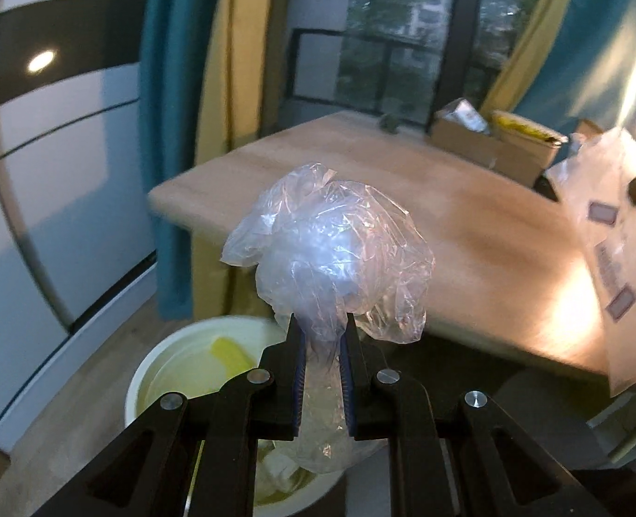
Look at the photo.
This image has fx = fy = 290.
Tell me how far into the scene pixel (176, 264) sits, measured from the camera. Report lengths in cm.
81.7 cm

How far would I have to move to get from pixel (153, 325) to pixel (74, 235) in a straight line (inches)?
17.2 in

